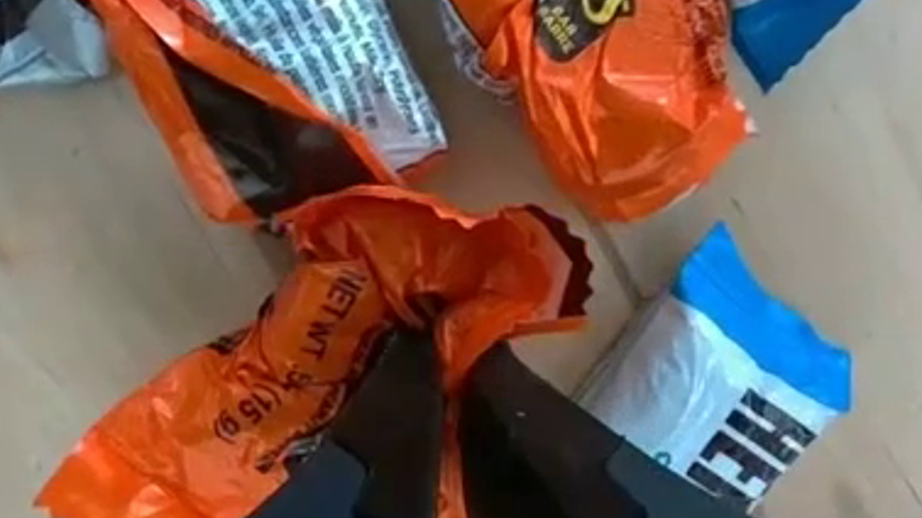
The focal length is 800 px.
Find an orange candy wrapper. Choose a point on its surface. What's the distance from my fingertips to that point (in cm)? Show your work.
Where the fingertips would meet: pixel (468, 384), depth ≈ 10.9 cm
Orange candy wrapper: pixel (167, 472), depth ≈ 10.5 cm
Ahead = object depth − fingertip depth = 10.5 − 10.9 = -0.4 cm
Right of the fingertips ≈ -4.0 cm
Down from the fingertips ≈ 1.1 cm
Distance = √(ahead² + right² + down²) = √((-0.4)² + (-4.0)² + 1.1²) = 4.2 cm
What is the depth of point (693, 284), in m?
0.107
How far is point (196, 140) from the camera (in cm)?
9.9
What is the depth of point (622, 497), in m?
0.064
